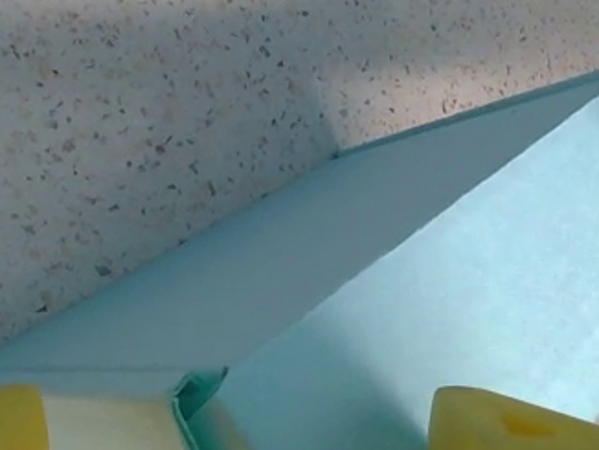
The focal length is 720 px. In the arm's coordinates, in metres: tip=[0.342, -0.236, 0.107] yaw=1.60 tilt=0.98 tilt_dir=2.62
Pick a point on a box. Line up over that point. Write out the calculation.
Box: at (463, 276)
Spot straight below the gripper: (233, 425)
Offset right in the image ≈ 0.040 m
Offset up in the image ≈ 0.023 m
Image right, in the arm's axes = (cos(yaw), sin(yaw)) = (cos(1.60), sin(1.60)) = (-0.029, 1.000)
Image up, in the arm's axes = (-sin(yaw), cos(yaw)) = (-1.000, -0.029)
Move = offset right × image right + offset up × image up = 0.040 × (-0.029, 1.000) + 0.023 × (-1.000, -0.029) = (-0.024, 0.039) m
Goal = tip + move = (0.342, -0.236) + (-0.024, 0.039) = (0.318, -0.197) m
Distance to move = √((-0.024)² + 0.039²) = 0.046 m
Lined up before moving (within 0.02 m)? 0.046 ≥ 0.02, so no
